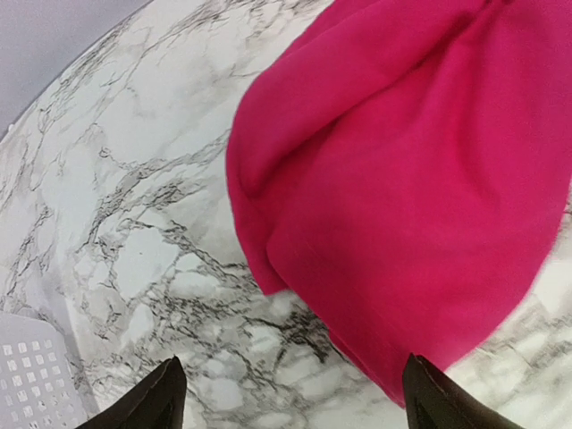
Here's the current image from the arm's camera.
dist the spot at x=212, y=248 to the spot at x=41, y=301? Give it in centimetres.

around 19.2 cm

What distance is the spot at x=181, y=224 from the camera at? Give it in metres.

around 0.174 m

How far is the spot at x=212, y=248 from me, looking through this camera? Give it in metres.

around 0.167 m

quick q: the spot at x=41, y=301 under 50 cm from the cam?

yes

